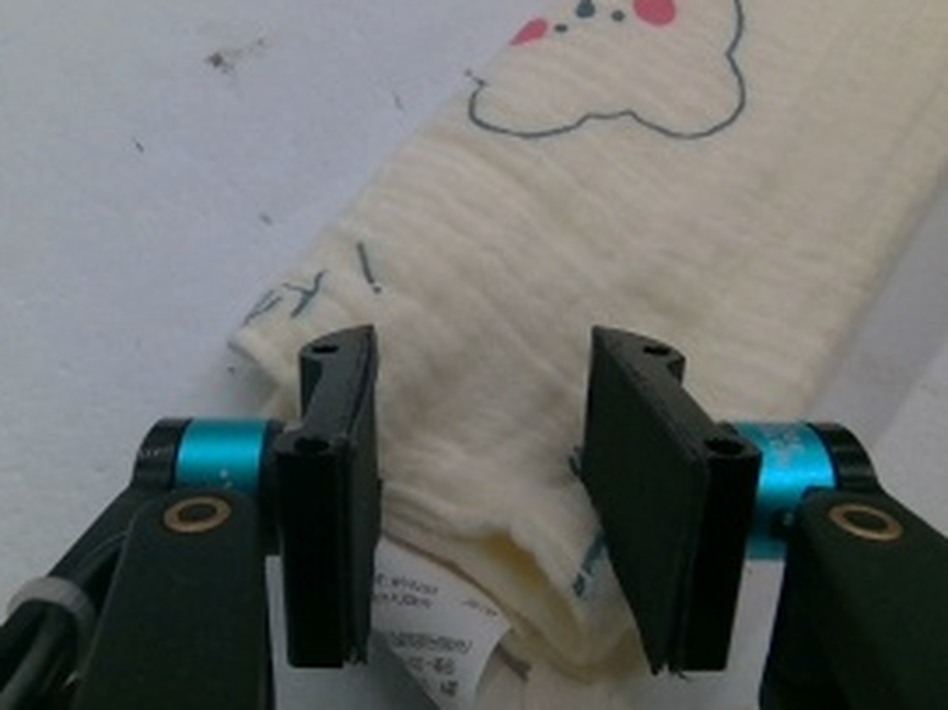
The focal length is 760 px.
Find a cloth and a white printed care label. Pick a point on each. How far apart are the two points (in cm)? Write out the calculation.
Cloth: pixel (669, 180), depth ≈ 13.0 cm
White printed care label: pixel (439, 620), depth ≈ 8.9 cm
Difference in the image plane ≈ 7.4 cm
Depth difference = 13.0 - 8.9 = 4.1 cm
Straight-line distance = sqrt(difference in the image plane^2 + depth difference^2) = sqrt(7.4^2 + 4.1^2) = 8.5 cm
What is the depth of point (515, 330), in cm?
10.9
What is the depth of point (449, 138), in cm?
13.2
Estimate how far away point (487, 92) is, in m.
0.138
